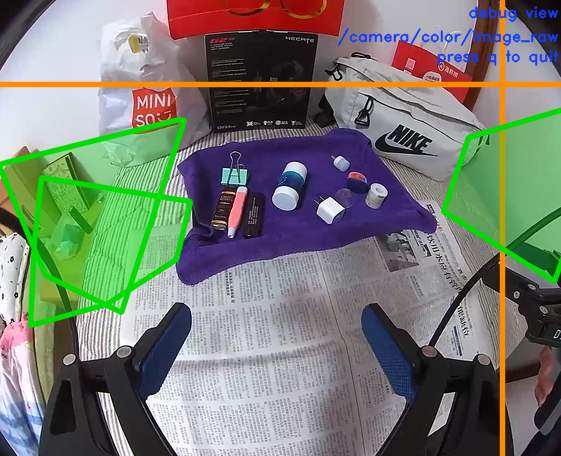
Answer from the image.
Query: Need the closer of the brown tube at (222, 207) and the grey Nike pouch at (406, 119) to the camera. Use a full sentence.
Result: From the camera's viewpoint, the closer of the brown tube at (222, 207) and the grey Nike pouch at (406, 119) is the brown tube.
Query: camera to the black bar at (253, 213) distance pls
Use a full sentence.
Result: Relative to the camera, the black bar at (253, 213) sits at a depth of 12.0 in.
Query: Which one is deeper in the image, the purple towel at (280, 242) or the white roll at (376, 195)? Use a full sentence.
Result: Of the two, the white roll at (376, 195) and the purple towel at (280, 242), the farther is the white roll.
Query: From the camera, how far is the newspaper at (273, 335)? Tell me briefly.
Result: The depth of the newspaper at (273, 335) is 8.7 in.
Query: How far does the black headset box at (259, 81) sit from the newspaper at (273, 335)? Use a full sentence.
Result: The vector from the newspaper at (273, 335) to the black headset box at (259, 81) has a length of 17.3 in.
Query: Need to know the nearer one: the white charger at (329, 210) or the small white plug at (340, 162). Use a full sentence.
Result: Comparing how far the white charger at (329, 210) and the small white plug at (340, 162) are from the camera, the nearer is the white charger.
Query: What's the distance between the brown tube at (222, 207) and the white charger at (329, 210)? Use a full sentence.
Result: distance from the brown tube at (222, 207) to the white charger at (329, 210) is roughly 5.9 in
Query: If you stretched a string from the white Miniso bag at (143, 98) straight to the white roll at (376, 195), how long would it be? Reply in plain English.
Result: Straight-line distance, the white Miniso bag at (143, 98) to the white roll at (376, 195): 16.6 in.
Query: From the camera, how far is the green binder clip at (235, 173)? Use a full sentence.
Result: Measured from the camera, the green binder clip at (235, 173) is 13.6 in away.
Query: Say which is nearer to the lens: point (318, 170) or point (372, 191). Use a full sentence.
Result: Out of point (318, 170) and point (372, 191), closest to the camera is point (372, 191).
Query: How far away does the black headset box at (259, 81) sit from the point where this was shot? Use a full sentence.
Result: Along the camera's viewing axis, the black headset box at (259, 81) is 14.6 in out.
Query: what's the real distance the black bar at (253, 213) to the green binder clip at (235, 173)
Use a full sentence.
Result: The vector from the black bar at (253, 213) to the green binder clip at (235, 173) has a length of 3.4 in.
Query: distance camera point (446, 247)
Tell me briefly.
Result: Point (446, 247) sits 12.0 in from the camera.
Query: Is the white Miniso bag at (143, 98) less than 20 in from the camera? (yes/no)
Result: yes
